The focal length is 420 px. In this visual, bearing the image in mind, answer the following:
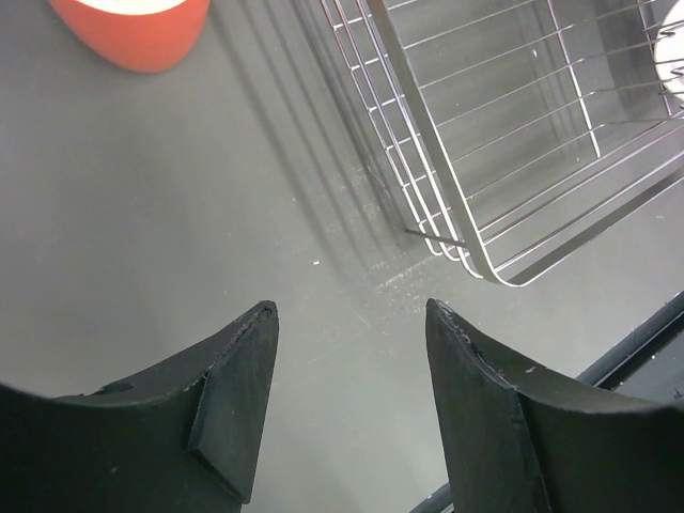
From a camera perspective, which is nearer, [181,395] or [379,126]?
[181,395]

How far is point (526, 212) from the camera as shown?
379 millimetres

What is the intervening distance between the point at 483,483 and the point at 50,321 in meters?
0.270

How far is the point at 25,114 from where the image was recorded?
244 millimetres

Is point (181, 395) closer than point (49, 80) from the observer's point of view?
Yes

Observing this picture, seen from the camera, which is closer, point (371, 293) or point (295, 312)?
point (295, 312)

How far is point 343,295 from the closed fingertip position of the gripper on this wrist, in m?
0.171

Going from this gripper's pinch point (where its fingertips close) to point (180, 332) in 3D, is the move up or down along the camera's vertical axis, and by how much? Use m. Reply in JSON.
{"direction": "down", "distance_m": 0.032}

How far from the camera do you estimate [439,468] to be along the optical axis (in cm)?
35.8

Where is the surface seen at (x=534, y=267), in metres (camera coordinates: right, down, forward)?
(0.114, 0.006, 0.252)

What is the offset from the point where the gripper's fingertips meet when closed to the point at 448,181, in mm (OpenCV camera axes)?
(53, -60, 74)

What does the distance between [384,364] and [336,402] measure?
0.048 m

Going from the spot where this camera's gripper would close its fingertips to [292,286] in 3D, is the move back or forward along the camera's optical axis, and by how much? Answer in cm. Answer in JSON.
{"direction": "forward", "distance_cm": 15.6}

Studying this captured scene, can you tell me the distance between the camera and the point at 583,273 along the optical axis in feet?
1.335

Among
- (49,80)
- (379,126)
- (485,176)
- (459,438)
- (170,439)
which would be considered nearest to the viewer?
(170,439)

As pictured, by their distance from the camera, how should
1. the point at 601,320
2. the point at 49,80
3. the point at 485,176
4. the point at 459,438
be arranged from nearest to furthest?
1. the point at 459,438
2. the point at 49,80
3. the point at 485,176
4. the point at 601,320

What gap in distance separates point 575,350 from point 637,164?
20.3 centimetres

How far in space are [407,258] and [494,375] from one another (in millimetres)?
258

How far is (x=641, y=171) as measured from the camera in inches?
16.91

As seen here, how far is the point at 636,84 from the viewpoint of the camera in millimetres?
415

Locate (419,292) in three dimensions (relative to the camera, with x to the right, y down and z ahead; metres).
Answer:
(0.059, 0.029, 0.343)

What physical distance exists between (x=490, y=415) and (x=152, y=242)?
251 millimetres

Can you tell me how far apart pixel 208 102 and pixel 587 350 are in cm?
40.9

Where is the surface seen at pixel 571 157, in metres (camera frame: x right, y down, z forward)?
(0.213, -0.095, 0.394)

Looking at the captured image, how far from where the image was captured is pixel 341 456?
1.066ft

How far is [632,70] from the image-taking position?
41.7 centimetres

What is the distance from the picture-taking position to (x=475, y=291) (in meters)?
0.362
